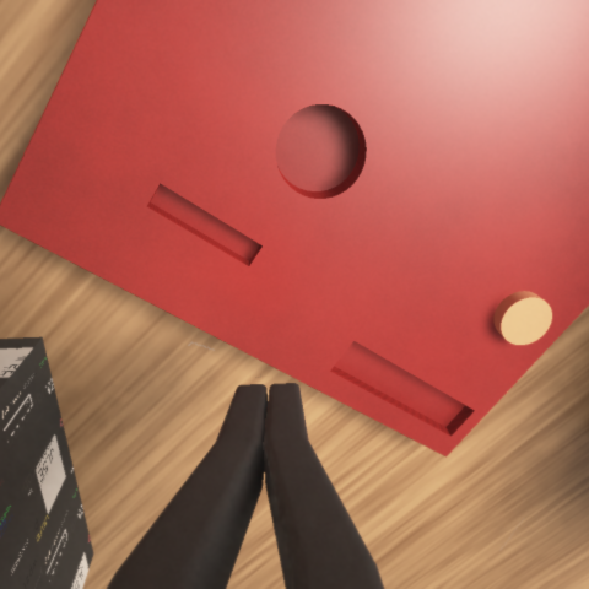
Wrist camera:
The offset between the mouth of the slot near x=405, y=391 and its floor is 0.6 centimeters.
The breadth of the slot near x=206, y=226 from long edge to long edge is 0.9 centimeters.
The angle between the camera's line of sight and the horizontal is 66 degrees.
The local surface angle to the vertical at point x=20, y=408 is 0 degrees.
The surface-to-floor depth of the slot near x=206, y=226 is 0.6 centimeters.
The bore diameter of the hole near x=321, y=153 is 3.0 centimeters.
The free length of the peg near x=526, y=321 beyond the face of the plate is 0.6 centimeters.
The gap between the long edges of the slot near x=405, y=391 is 1.6 centimeters.
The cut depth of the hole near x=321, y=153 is 1.2 centimeters.
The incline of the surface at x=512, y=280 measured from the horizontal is 0 degrees.
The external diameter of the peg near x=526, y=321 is 2.0 centimeters.
